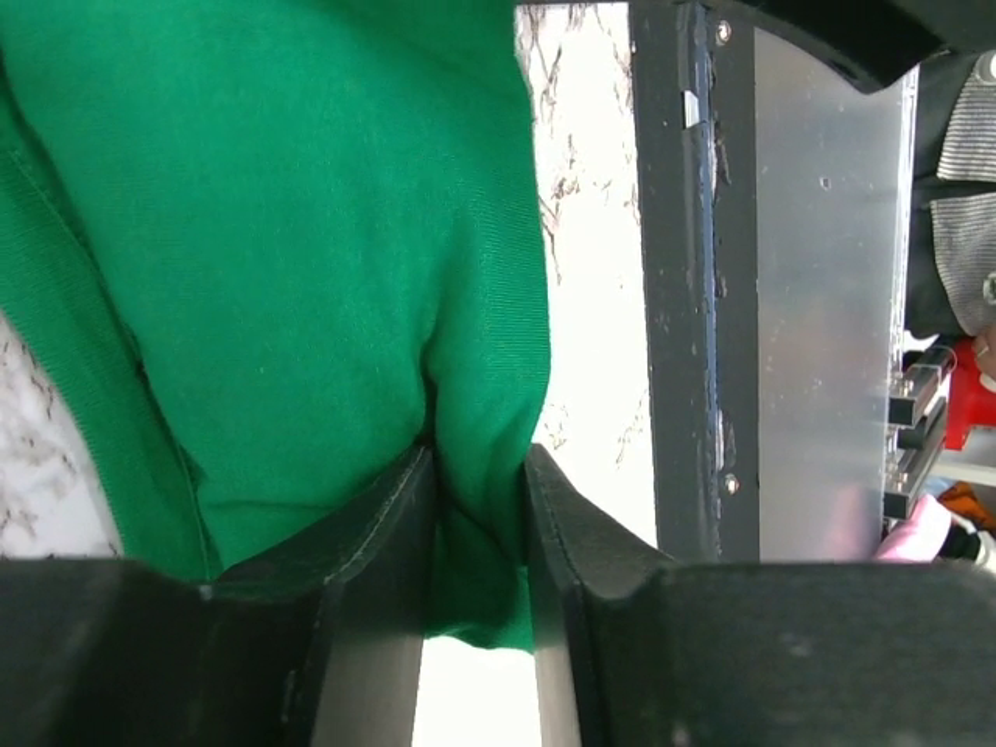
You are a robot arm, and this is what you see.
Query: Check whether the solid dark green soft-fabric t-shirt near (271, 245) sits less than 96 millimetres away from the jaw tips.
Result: yes
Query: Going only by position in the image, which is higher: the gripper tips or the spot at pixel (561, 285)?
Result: the spot at pixel (561, 285)
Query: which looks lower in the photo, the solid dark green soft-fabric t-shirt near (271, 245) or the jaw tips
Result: the jaw tips
